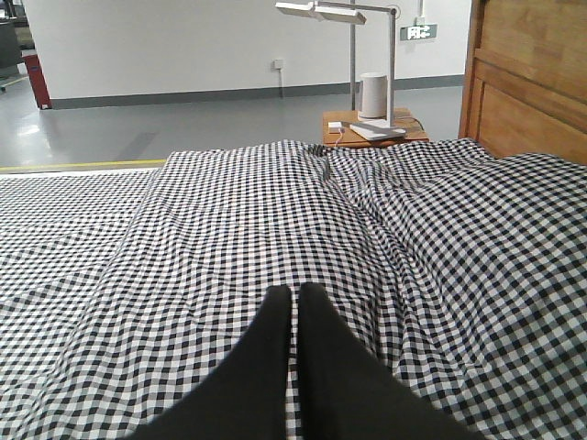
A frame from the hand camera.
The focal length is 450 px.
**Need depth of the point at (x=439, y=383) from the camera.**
616 mm

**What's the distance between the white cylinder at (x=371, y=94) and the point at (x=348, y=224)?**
1075 mm

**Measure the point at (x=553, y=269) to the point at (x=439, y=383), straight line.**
224 mm

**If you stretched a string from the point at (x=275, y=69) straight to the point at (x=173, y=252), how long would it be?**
4196 mm

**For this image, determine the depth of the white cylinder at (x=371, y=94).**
1903 mm

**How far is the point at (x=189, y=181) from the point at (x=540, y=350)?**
936 mm

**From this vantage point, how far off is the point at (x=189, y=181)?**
1251 mm

